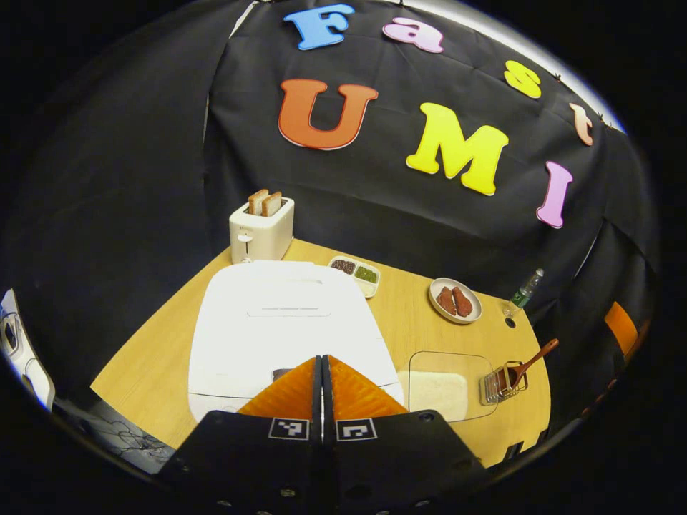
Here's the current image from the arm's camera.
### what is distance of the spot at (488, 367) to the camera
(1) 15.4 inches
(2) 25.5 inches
(1)

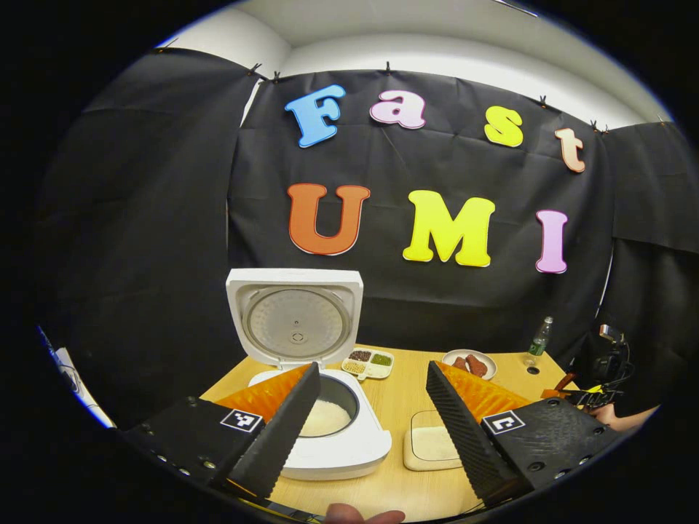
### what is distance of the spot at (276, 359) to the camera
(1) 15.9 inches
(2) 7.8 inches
(1)

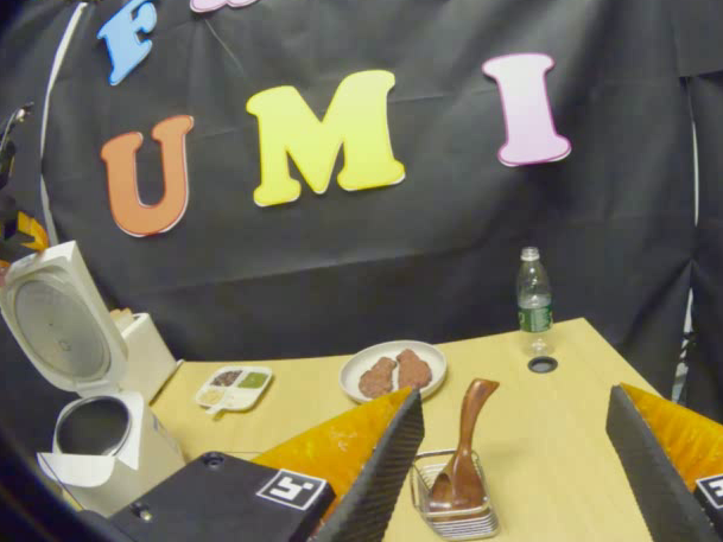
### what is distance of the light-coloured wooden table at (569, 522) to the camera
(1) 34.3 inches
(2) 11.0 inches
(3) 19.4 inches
(2)

